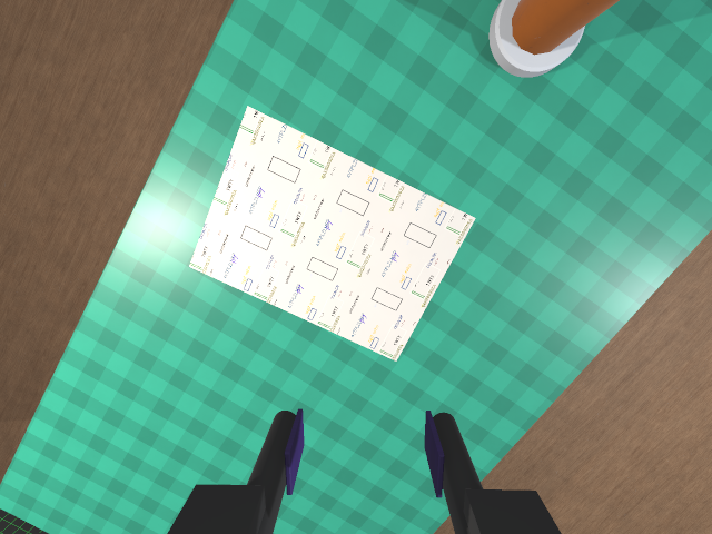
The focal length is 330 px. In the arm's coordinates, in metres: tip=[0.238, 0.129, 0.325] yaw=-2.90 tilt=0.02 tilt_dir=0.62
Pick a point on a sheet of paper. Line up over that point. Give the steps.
Sheet of paper: at (326, 236)
Going straight down, the gripper lands at: (367, 276)
Error right in the picture ~ -0.050 m
Error up in the picture ~ 0.051 m
Picture right, in the arm's axes = (cos(yaw), sin(yaw)) = (cos(-2.90), sin(-2.90)) = (-0.971, -0.239)
Picture up, in the arm's axes = (-sin(yaw), cos(yaw)) = (0.239, -0.971)
Move = error right * picture right + error up * picture up = -0.050 * (-0.971, -0.239) + 0.051 * (0.239, -0.971) = (0.061, -0.038) m
New position = tip + move = (0.238, 0.129) + (0.061, -0.038) = (0.299, 0.091) m
Distance to move = sqrt(0.061**2 + (-0.038)**2) = 0.072 m
Already lined up (within 0.02 m)? 0.072 >= 0.02, so no
